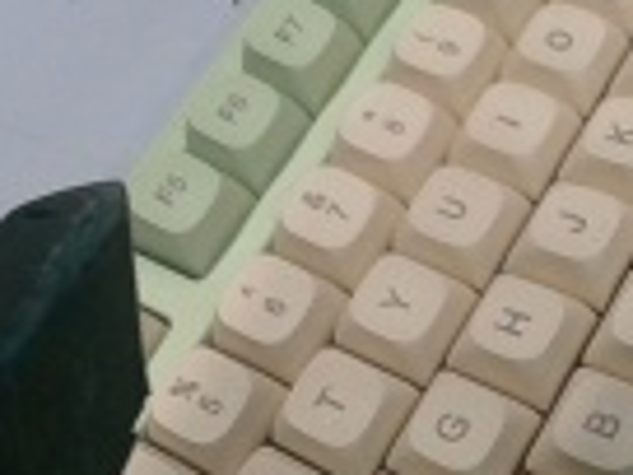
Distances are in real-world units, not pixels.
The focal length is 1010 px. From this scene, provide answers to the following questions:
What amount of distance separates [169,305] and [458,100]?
6.2 cm

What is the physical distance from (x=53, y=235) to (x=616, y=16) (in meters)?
0.120

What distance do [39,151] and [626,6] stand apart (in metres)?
0.145

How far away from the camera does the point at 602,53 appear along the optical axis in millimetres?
175

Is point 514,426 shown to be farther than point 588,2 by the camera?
No

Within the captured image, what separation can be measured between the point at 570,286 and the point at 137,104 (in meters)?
0.133

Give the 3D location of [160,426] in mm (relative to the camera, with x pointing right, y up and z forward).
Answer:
(-24, -30, 157)

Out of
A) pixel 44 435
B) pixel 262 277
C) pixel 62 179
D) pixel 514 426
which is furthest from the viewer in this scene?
pixel 62 179

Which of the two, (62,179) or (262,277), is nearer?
(262,277)

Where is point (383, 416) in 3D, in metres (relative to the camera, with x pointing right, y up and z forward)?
(0.010, -0.027, 0.152)

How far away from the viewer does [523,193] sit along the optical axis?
0.168 m

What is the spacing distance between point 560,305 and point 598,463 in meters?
0.026

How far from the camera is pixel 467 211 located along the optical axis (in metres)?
0.165

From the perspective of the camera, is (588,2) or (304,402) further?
(588,2)

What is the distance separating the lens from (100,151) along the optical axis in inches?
9.75

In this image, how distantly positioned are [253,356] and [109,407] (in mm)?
67

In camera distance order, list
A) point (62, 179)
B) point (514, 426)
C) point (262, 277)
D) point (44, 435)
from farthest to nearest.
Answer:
point (62, 179) → point (262, 277) → point (514, 426) → point (44, 435)

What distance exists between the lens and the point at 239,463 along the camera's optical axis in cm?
15.6

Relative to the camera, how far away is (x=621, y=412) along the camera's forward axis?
5.48 inches

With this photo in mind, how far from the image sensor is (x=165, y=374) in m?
0.169

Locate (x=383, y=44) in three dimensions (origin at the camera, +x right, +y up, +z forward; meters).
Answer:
(0.013, 0.036, 0.192)

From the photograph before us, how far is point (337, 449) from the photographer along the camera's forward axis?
150 mm

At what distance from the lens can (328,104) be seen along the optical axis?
0.620ft
